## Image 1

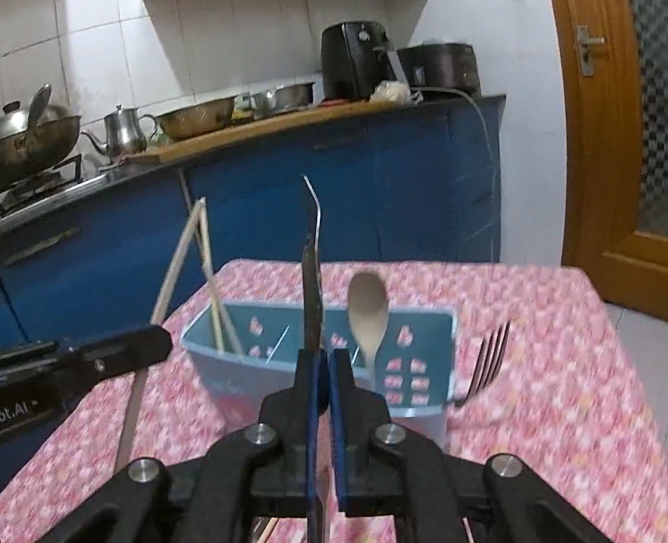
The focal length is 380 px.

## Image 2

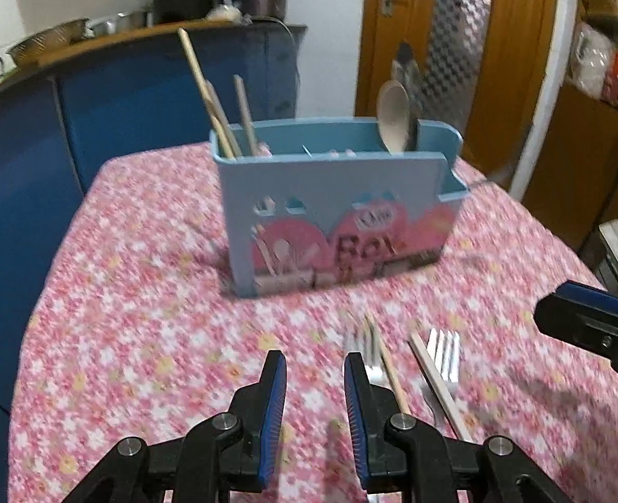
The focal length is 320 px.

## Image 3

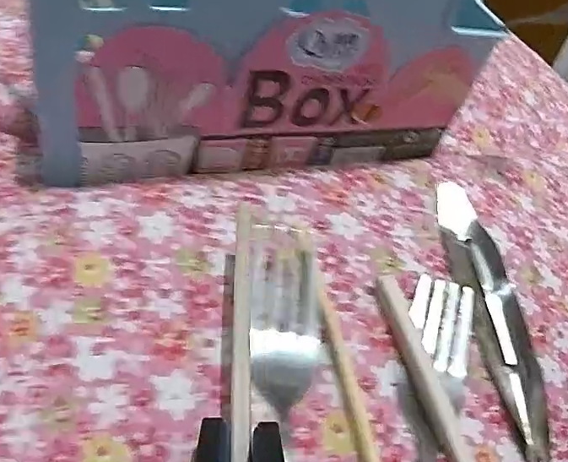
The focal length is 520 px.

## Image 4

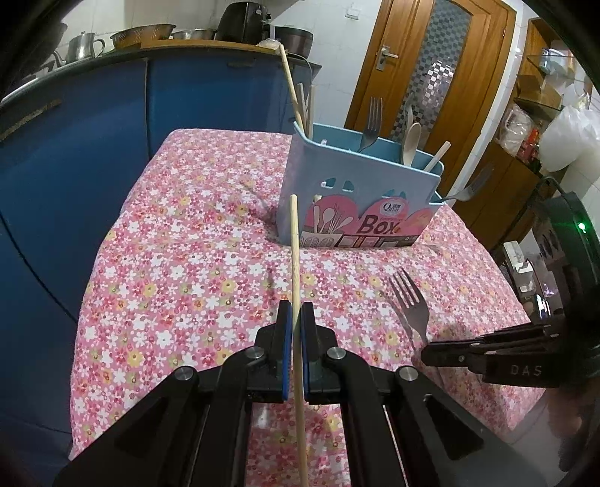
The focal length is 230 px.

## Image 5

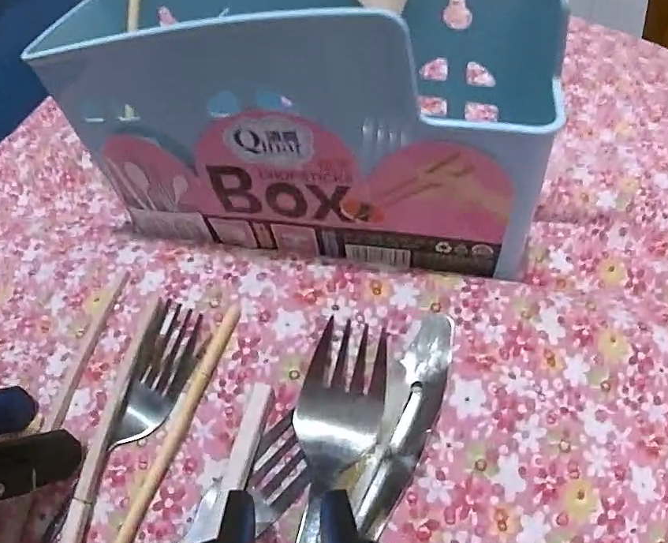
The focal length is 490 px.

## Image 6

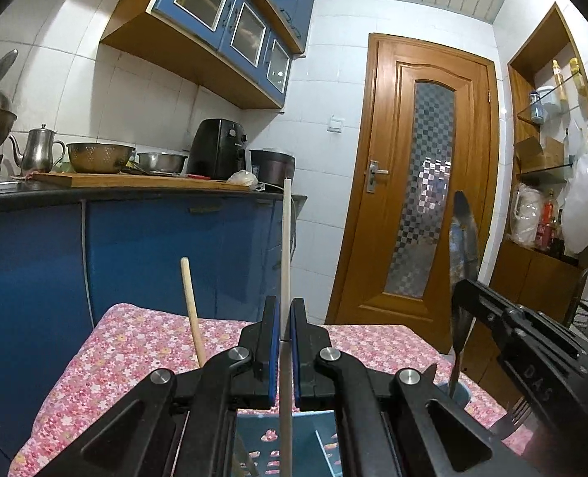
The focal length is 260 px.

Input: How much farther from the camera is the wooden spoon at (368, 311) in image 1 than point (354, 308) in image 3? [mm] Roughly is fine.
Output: 82 millimetres
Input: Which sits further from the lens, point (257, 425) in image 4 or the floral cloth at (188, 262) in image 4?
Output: the floral cloth at (188, 262) in image 4
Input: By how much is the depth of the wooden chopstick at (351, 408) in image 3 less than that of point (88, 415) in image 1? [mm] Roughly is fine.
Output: 188 millimetres
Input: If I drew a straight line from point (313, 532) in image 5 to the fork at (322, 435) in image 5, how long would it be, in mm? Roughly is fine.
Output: 31 millimetres
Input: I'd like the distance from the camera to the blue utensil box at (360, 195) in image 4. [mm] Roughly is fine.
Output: 201 millimetres
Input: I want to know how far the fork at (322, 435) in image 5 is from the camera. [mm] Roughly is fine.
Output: 138 millimetres
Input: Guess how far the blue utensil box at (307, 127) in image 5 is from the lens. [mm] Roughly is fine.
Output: 153 millimetres
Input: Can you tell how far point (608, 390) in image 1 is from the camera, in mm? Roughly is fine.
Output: 267 millimetres
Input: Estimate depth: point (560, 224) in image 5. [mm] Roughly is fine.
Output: 217 millimetres
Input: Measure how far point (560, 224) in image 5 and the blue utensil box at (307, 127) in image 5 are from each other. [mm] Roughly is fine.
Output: 134 millimetres
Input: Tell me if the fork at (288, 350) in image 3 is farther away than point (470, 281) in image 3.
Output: no
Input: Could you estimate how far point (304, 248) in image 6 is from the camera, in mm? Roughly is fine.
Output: 1554 millimetres
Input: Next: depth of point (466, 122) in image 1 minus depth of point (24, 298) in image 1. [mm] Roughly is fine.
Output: 694 millimetres
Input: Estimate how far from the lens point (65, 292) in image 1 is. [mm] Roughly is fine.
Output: 533 millimetres
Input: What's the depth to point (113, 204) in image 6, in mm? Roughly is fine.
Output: 394 millimetres
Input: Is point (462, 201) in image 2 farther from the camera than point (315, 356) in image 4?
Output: yes
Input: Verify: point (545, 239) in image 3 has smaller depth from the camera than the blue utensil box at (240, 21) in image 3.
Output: no
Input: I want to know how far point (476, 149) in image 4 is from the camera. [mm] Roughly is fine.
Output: 1093 millimetres
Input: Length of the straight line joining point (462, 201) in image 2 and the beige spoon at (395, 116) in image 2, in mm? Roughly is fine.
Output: 86 millimetres
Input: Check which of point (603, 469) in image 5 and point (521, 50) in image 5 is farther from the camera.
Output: point (521, 50) in image 5
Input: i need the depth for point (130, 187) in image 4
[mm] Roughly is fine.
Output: 422 millimetres
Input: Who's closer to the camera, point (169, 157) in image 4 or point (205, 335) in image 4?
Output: point (205, 335) in image 4
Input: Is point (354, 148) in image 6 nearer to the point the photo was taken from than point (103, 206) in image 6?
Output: no
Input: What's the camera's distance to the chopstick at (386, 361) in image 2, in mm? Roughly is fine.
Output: 191 millimetres
